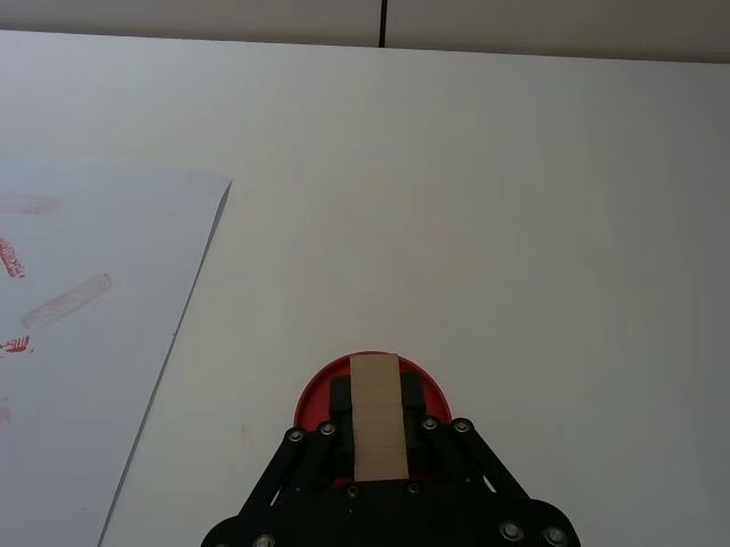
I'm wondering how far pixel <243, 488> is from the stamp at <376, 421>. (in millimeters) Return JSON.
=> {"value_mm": 64}
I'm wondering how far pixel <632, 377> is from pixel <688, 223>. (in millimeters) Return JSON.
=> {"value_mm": 109}
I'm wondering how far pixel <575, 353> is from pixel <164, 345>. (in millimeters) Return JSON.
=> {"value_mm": 187}
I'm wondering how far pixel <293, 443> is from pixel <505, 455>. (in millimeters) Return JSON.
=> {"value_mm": 90}
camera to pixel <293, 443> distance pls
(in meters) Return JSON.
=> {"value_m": 0.143}
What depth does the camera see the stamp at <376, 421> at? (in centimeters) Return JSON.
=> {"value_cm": 15.0}
